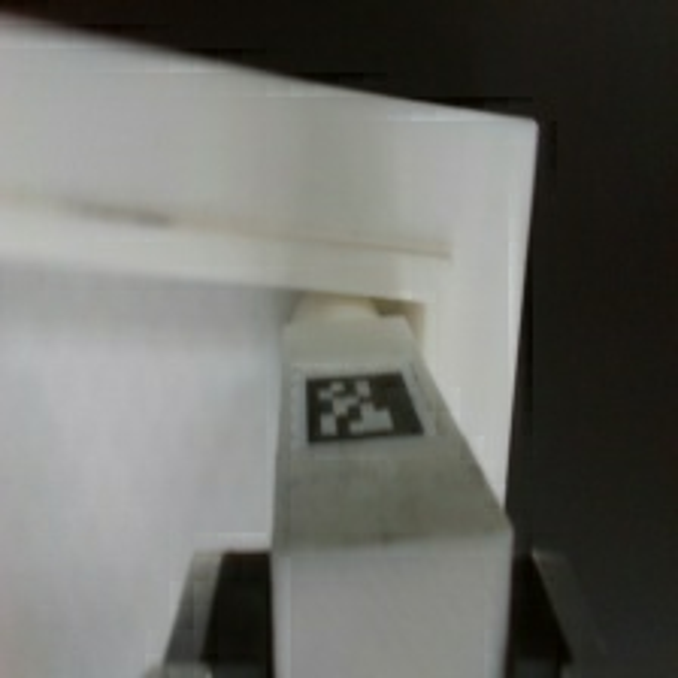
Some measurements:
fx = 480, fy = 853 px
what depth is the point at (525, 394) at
16.7 cm
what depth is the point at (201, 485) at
15.5 cm
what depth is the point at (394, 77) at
14.5 cm
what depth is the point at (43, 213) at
11.3 cm
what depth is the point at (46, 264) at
13.9 cm
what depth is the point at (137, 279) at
14.3 cm
